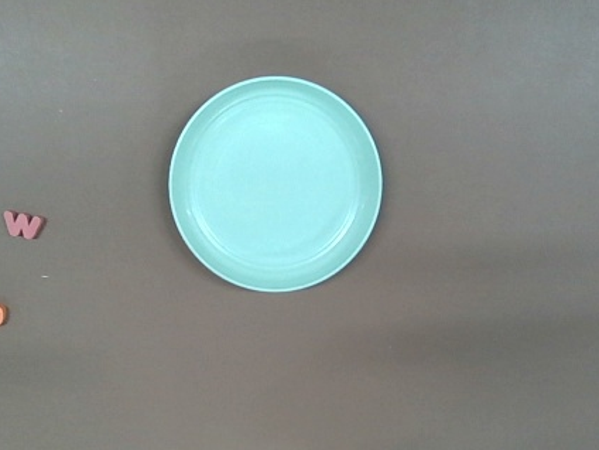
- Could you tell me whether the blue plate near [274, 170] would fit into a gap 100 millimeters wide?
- no
